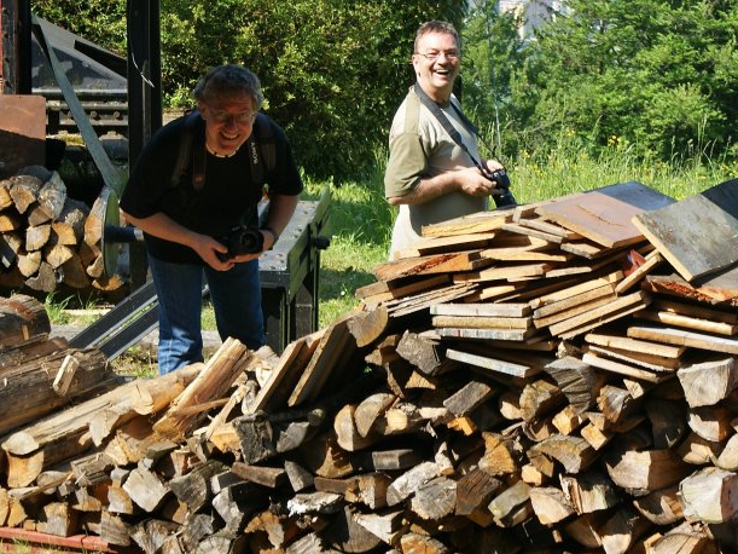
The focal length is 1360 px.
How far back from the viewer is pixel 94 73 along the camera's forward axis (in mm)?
14299

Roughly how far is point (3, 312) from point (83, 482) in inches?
43.1

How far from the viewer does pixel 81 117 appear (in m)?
11.1

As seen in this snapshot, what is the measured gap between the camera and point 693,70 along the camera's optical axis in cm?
2412

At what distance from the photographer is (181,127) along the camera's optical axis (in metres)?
5.92

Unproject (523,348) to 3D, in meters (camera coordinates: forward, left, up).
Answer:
(4.79, -0.55, -0.25)

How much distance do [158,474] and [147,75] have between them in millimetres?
5523

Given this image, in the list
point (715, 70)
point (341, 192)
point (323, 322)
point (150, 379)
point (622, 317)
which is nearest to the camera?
point (622, 317)

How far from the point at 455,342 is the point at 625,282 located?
0.65 meters

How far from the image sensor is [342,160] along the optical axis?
17536mm

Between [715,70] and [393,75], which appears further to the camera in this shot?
[715,70]

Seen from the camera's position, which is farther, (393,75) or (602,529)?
(393,75)

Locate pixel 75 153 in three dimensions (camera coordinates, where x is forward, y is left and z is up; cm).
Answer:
(1224, 266, 112)

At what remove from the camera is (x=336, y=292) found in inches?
433

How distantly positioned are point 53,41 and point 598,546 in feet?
37.3

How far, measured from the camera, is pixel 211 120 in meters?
5.80

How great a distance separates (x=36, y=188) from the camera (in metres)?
10.4

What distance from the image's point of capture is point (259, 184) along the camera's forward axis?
243 inches

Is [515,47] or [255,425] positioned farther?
[515,47]

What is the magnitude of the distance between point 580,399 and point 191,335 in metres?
2.24

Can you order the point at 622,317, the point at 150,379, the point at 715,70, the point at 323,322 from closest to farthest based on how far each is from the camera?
the point at 622,317 < the point at 150,379 < the point at 323,322 < the point at 715,70

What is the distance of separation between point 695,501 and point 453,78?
2250 mm

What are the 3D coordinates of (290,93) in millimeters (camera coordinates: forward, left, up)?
(16342, 947, 2206)
